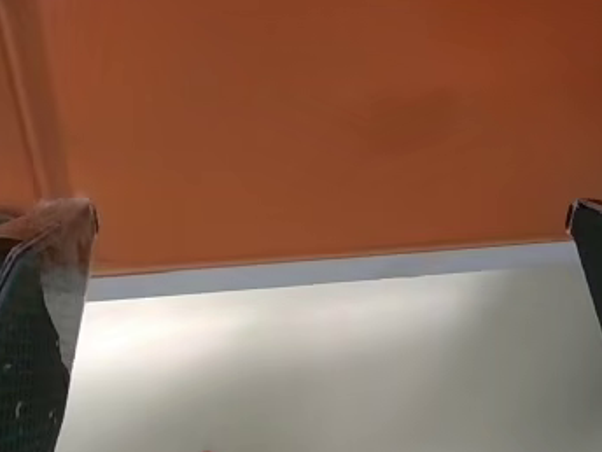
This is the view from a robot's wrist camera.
How much distance lies between the spot at pixel (310, 398) and the spot at pixel (55, 169), point to point? I need it in cm.
About 11.2 centimetres.
How much distance lies between the spot at pixel (41, 247) and the spot at pixel (191, 433), point to point? I need it in cm.
About 12.1 centimetres.
How much distance lies between the spot at pixel (60, 317) and the spot at pixel (49, 265), point to point? I need it in cm.
About 0.8 centimetres.
What's the range from the camera to the spot at pixel (55, 169)? I need it in cm.
About 10.7 centimetres.
What depth does the camera see the spot at pixel (310, 398) at? I need it in cm.
About 19.5 centimetres.
how much farther is the spot at pixel (191, 433) compared to the spot at pixel (60, 317)
I need it in cm.
About 10.2 centimetres.
Which object, the spot at pixel (583, 256) or the spot at pixel (41, 247), has more distance to the camera?
The spot at pixel (583, 256).
From this vantage point, how far off is the spot at pixel (49, 265)? I need it in cm.
About 7.9 centimetres.
